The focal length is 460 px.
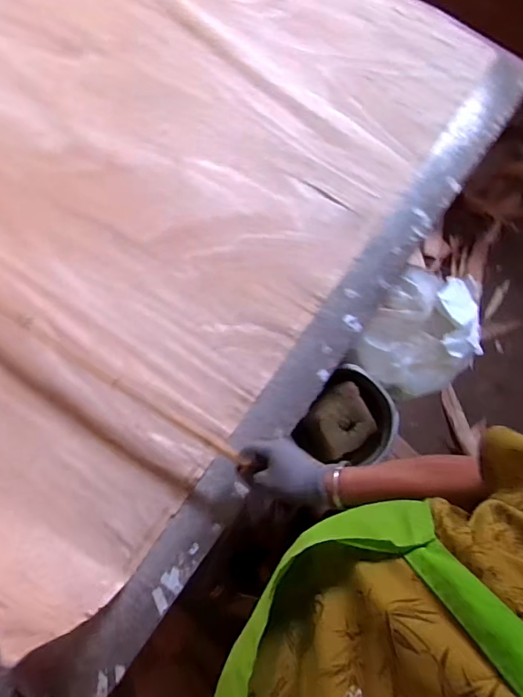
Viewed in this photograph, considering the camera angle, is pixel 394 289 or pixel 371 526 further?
pixel 394 289

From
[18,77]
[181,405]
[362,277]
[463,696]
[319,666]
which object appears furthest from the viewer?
[18,77]

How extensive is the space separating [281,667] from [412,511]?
5.69 inches

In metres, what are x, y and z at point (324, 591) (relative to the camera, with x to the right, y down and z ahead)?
(0.045, 0.173, 0.330)

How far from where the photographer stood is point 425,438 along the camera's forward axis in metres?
1.448

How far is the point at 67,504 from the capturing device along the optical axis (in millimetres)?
669

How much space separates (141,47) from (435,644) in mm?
988

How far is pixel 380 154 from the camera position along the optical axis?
0.782m

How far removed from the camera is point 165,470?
0.666 m

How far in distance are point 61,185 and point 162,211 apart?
185 mm

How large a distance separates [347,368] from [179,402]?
0.281m

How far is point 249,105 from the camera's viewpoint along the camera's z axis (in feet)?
2.681

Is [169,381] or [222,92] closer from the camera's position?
[169,381]

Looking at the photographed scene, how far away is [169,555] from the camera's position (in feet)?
2.101

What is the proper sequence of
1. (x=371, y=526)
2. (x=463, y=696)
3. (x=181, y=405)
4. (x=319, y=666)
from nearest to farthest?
(x=463, y=696), (x=319, y=666), (x=371, y=526), (x=181, y=405)

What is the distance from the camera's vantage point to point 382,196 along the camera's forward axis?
0.768m

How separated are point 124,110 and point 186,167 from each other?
17.5 centimetres

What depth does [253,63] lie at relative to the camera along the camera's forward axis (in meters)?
0.842

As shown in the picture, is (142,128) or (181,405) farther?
(142,128)

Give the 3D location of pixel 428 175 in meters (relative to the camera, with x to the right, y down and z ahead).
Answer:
(0.292, -0.303, 0.810)

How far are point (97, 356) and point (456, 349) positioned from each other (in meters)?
0.555

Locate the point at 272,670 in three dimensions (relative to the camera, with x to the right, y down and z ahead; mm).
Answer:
(7, 226, 326)

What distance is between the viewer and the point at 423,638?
240 mm
